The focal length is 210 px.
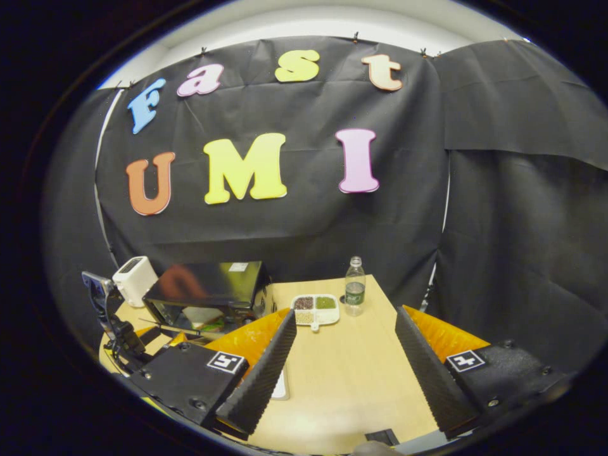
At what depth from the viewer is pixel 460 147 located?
0.602 meters

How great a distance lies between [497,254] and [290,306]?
29.70 inches

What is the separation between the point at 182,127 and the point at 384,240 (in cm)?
109.2

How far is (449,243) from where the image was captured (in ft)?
2.486

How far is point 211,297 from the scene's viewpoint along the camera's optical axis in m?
0.418

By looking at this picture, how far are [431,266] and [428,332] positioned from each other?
99.6 cm

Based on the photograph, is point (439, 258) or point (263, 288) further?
point (439, 258)

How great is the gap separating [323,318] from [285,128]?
2.612ft

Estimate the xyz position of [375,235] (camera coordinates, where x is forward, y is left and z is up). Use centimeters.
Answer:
(84.7, -30.7, -3.6)

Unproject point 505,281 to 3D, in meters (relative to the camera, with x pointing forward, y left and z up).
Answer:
(0.406, -0.661, -0.205)

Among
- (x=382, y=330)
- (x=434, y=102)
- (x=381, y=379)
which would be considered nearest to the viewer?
(x=381, y=379)

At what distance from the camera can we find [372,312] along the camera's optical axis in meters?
0.561

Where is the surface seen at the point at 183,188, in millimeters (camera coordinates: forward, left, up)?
(774, 540, 195)

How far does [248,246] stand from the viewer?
0.863 m

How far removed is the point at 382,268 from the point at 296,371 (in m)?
0.672

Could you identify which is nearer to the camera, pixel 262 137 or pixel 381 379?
pixel 381 379

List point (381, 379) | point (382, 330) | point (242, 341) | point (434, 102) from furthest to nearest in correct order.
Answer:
point (434, 102) → point (382, 330) → point (381, 379) → point (242, 341)

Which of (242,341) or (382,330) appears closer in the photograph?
(242,341)

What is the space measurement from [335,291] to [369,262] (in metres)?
0.268

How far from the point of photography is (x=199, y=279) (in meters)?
0.500

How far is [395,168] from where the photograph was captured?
0.767 m

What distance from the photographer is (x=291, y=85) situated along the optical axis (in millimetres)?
680

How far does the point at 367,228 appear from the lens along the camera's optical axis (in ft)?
2.753
